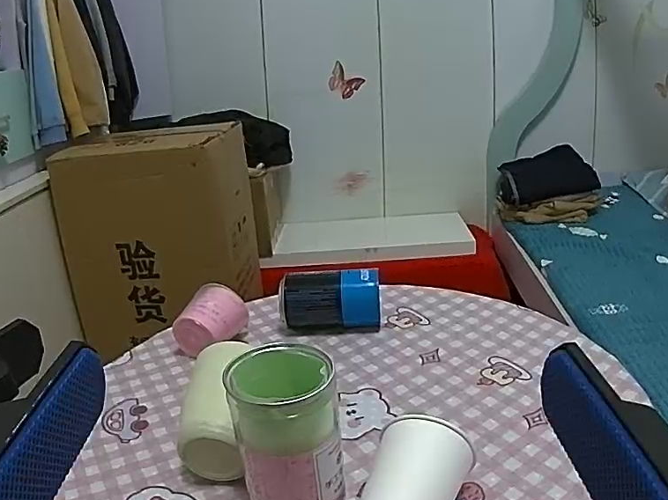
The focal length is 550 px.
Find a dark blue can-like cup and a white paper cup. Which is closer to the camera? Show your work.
Dark blue can-like cup: at (330, 301), depth ~ 59.5 cm
White paper cup: at (412, 490), depth ~ 30.3 cm
Comparison: 30.3 < 59.5
Closer to the camera: white paper cup
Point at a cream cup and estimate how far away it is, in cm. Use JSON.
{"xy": [211, 424], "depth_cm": 37.2}
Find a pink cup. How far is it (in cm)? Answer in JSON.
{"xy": [211, 319], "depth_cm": 57.0}
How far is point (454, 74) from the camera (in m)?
1.82
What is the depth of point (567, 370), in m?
0.10
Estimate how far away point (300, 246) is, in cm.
174.4
